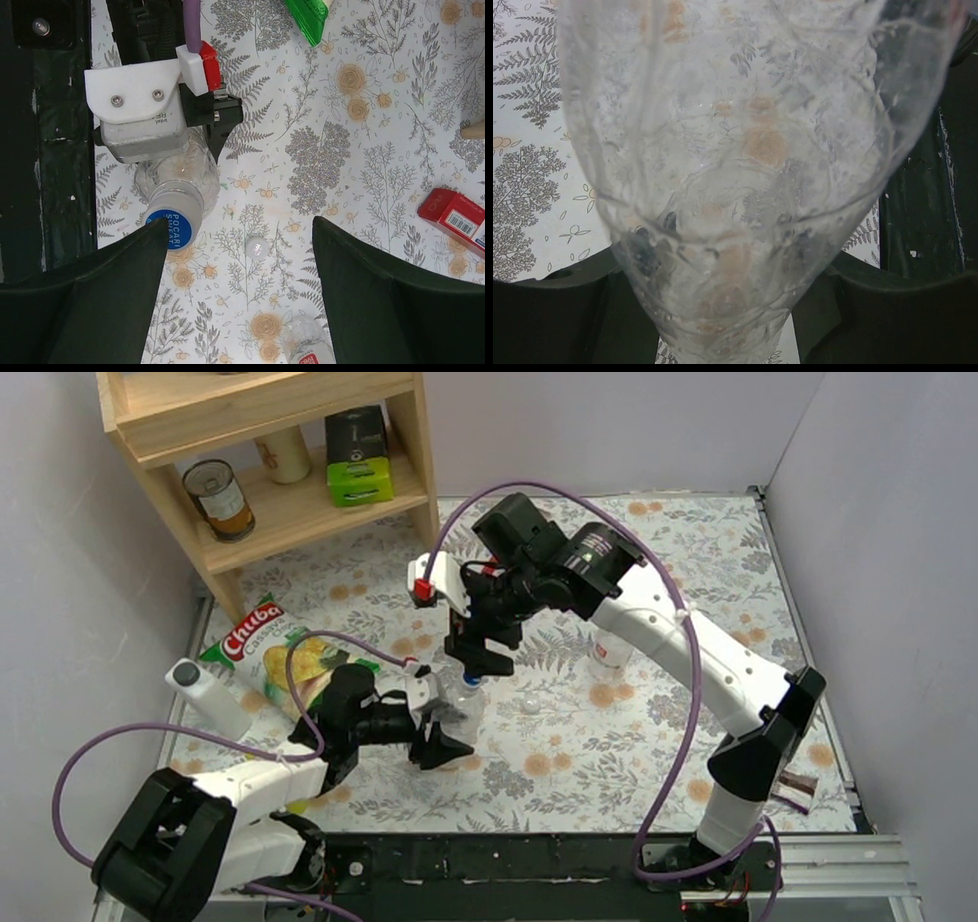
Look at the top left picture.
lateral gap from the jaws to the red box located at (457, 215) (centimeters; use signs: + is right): 28.2
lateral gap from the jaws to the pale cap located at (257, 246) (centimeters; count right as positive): 2.1
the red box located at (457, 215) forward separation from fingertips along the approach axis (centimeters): 13.8
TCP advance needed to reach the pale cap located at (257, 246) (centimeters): 11.6
